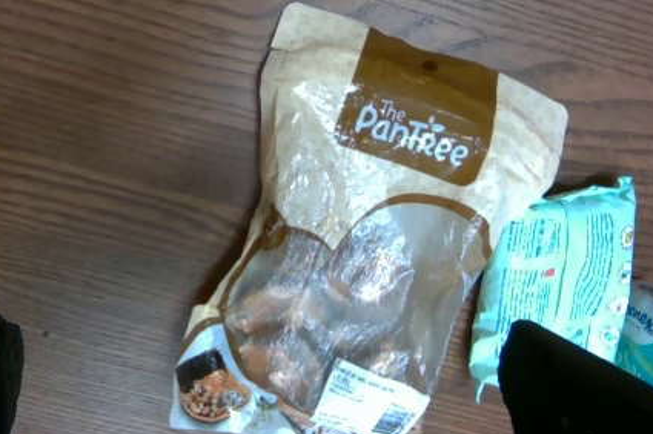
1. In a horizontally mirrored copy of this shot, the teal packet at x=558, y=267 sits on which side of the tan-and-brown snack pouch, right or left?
left
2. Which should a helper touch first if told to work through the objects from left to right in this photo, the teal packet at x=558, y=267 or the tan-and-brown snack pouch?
the tan-and-brown snack pouch
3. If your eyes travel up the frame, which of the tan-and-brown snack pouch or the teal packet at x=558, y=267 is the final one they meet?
the tan-and-brown snack pouch
